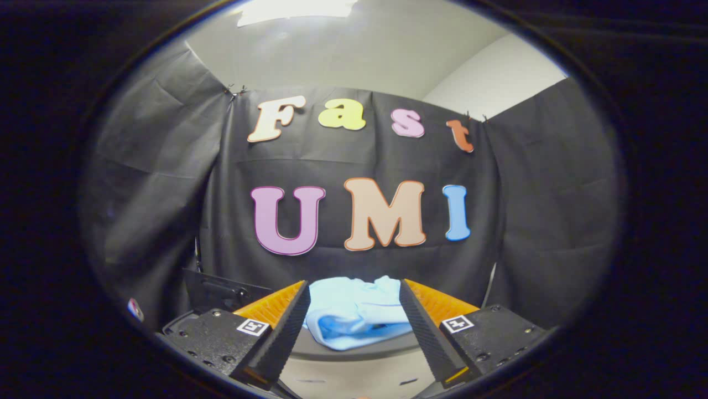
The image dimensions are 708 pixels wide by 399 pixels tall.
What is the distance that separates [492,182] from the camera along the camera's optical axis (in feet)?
2.729

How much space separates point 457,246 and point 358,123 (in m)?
0.793

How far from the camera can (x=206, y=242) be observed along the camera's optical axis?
56.6cm

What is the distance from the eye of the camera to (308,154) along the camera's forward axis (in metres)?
0.690

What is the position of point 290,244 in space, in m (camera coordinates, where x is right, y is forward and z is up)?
(-0.256, 0.637, -0.161)

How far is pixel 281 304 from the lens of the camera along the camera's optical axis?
0.097 metres

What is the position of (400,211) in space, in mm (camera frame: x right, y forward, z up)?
(163, 693, -23)

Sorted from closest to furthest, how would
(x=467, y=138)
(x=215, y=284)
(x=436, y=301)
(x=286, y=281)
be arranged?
1. (x=436, y=301)
2. (x=215, y=284)
3. (x=286, y=281)
4. (x=467, y=138)

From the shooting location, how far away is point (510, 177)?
30.74 inches

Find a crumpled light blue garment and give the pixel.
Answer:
(354,313)

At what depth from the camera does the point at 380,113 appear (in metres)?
0.783

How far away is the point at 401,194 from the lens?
27.85 inches

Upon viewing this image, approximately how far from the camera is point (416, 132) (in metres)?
0.800

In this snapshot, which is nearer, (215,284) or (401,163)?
(215,284)

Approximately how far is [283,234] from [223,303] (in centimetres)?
38.5

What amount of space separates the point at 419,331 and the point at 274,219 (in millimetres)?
671

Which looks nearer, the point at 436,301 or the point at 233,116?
the point at 436,301

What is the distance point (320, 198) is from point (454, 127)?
908 millimetres
